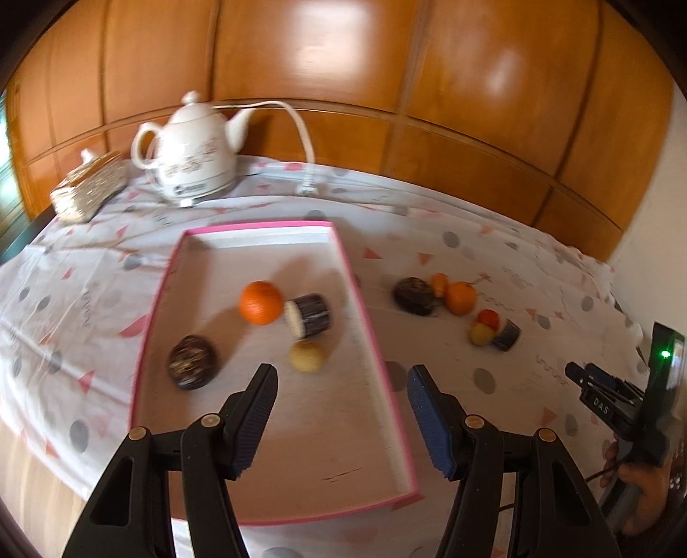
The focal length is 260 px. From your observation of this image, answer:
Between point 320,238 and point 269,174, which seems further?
point 269,174

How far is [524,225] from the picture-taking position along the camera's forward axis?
0.496 metres

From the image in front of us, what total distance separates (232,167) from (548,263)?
63.0cm

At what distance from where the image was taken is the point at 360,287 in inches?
11.50

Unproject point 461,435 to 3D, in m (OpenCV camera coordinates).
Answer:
(0.037, 0.043, 0.068)

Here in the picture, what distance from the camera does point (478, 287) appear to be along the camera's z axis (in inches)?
13.45

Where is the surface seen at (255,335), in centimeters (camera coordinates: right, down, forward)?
(-7.6, 3.2, 22.5)

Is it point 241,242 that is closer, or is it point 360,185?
point 241,242

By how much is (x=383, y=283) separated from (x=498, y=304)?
0.173 m

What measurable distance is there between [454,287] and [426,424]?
0.758ft

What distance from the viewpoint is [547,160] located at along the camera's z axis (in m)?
0.382

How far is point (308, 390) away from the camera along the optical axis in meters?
0.198

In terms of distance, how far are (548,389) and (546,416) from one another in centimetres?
4.2

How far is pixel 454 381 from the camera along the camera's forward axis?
22.7 centimetres

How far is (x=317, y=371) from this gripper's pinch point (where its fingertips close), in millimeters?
85

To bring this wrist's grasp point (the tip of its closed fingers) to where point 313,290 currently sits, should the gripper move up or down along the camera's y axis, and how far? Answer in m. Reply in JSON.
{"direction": "up", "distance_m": 0.044}

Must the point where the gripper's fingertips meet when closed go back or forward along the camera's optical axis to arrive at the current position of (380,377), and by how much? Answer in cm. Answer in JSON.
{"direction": "forward", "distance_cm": 5.7}

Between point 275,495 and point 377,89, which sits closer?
point 275,495

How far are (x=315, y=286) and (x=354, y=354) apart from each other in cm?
9.0

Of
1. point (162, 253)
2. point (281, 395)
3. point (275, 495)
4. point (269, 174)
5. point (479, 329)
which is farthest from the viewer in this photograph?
point (269, 174)

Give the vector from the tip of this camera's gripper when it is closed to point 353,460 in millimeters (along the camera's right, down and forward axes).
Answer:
(9, 80, 33)

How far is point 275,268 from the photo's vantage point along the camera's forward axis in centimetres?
28.7

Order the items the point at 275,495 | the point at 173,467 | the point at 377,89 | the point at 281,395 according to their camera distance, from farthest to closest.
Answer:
1. the point at 377,89
2. the point at 281,395
3. the point at 275,495
4. the point at 173,467

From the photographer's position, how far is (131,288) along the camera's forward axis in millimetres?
241

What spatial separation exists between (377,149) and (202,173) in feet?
1.060

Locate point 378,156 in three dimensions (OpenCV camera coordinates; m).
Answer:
(0.072, -0.279, 0.460)

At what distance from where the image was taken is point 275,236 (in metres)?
0.312
